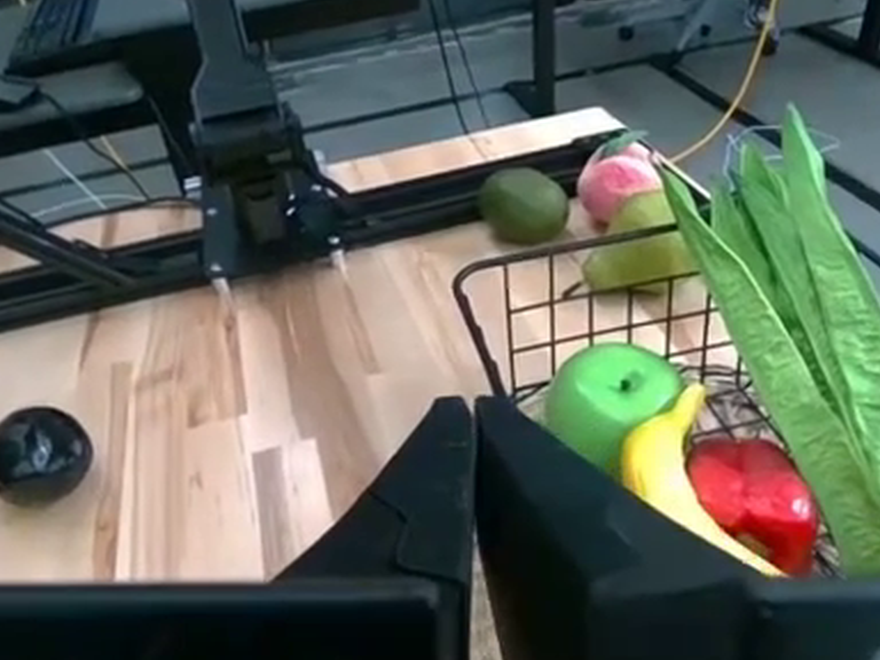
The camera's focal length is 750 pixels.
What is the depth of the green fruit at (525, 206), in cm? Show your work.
Actual size ≈ 7.5 cm
Endpoints: (480, 206), (567, 206)
Size in the image = 567 − 480 = 87 px
Depth = focal length × actual size / size in the image = 750 × 7.5 / 87 = 64.7 cm
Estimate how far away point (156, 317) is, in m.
0.639
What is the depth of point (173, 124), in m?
0.965
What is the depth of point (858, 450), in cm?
33.8
